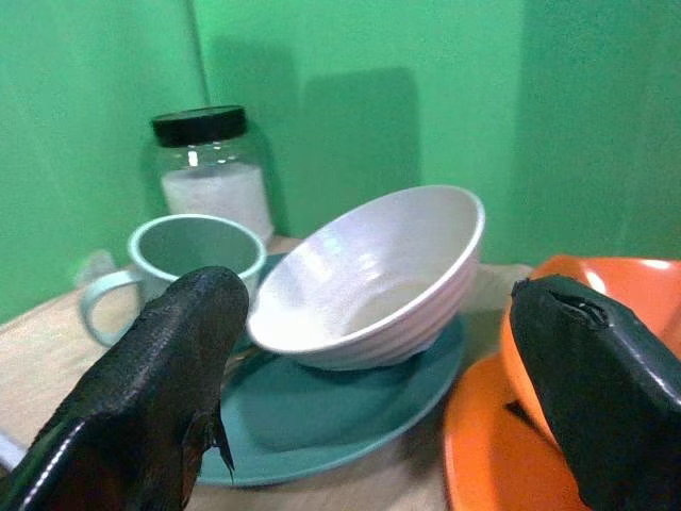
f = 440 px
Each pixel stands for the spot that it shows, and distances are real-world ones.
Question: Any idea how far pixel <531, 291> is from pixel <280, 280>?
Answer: 22.0 cm

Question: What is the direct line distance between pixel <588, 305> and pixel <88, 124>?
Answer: 45.2 cm

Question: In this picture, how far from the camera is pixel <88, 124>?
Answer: 40.3 cm

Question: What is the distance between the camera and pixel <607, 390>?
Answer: 6.7 cm

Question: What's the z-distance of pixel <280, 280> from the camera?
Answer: 29.4 cm

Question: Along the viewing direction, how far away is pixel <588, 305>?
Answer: 7.6 cm

